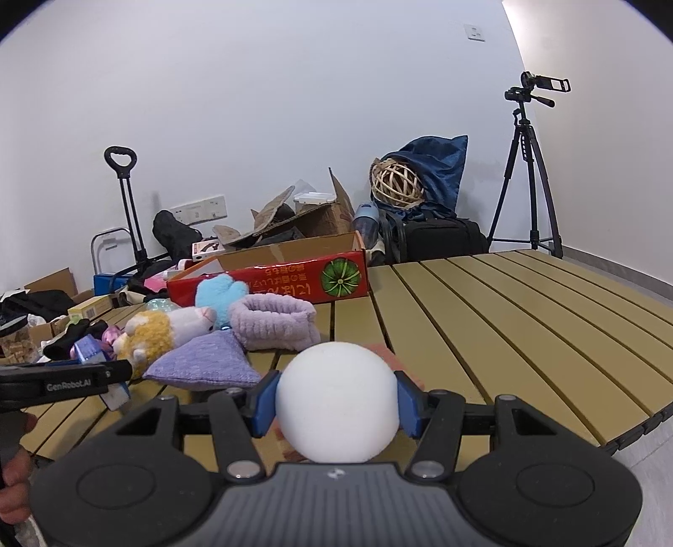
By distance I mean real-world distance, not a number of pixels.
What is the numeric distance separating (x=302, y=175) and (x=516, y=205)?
91.3 centimetres

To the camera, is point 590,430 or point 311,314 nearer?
point 590,430

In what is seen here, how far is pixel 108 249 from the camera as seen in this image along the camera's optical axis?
3.924ft

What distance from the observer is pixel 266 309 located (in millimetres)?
346

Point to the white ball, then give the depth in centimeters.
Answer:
(339, 401), 11.5 centimeters

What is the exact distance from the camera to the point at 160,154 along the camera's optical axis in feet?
3.533

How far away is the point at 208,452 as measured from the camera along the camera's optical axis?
19.3 cm

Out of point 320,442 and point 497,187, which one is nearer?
point 320,442

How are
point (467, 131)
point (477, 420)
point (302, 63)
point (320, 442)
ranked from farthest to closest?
point (467, 131) > point (302, 63) > point (320, 442) > point (477, 420)

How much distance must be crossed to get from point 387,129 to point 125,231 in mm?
1188

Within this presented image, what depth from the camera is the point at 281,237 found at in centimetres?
71.4

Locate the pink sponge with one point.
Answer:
[389, 356]

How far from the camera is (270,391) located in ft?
0.389

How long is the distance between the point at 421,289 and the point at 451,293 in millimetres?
54

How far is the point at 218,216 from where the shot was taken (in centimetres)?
117.7

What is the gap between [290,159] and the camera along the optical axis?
1.110 m

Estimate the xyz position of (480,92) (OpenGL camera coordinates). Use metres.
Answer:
(0.609, 0.902, -1.004)

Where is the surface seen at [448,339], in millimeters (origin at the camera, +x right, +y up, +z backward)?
(113, -37, -306)

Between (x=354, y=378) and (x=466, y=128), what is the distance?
4.306 ft
